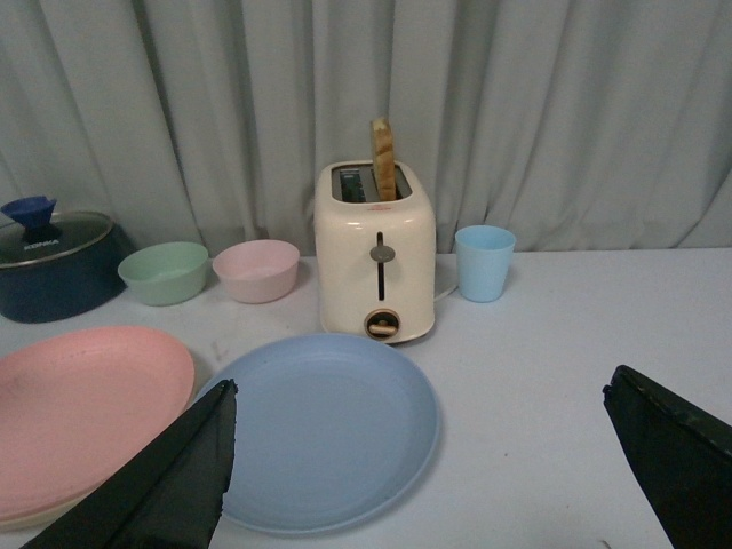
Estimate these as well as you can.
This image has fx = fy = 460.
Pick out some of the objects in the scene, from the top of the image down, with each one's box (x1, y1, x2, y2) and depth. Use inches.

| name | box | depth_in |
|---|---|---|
| bread slice | [372, 117, 397, 201] | 20.0 |
| cream toaster | [315, 161, 436, 343] | 18.0 |
| blue cup | [0, 196, 56, 230] | 23.8 |
| dark blue pot | [0, 213, 133, 324] | 23.6 |
| blue cup | [455, 225, 516, 302] | 23.1 |
| pink bowl | [213, 240, 300, 303] | 28.0 |
| green bowl | [118, 242, 210, 305] | 27.9 |
| pink plate | [0, 326, 194, 530] | 18.3 |
| blue plate | [199, 334, 440, 535] | 16.9 |

